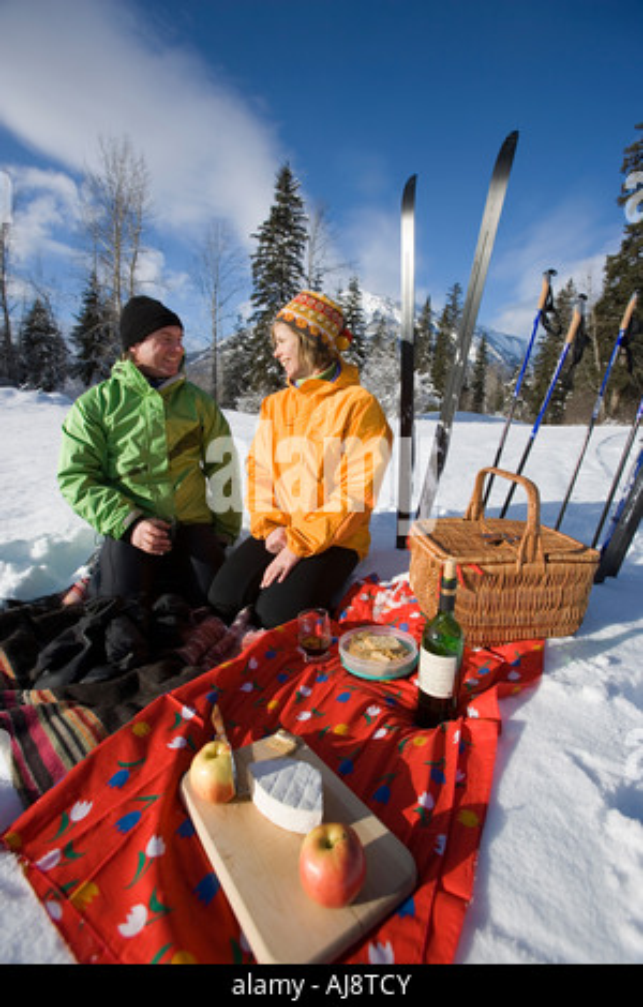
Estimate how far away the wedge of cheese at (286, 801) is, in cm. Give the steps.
Edge pixels: (287, 757), (287, 832)
True span ≈ 17.6 cm
Span in pixels = 832 − 757 = 75 px
Focal length ≈ 450 px
Distance from the camera = focal length × true span ÷ span in pixels = 450 × 17.6 ÷ 75 = 105.6 cm
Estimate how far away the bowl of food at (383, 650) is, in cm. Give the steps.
Edge pixels: (338, 652), (418, 652)
True span ≈ 32.4 cm
Span in pixels = 418 − 338 = 80 px
Distance from the camera = focal length × true span ÷ span in pixels = 450 × 32.4 ÷ 80 = 182.2 cm
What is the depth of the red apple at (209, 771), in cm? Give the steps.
Edge pixels: (214, 739), (214, 803)
True span ≈ 15.9 cm
Span in pixels = 803 − 739 = 64 px
Distance from the camera = focal length × true span ÷ span in pixels = 450 × 15.9 ÷ 64 = 111.8 cm
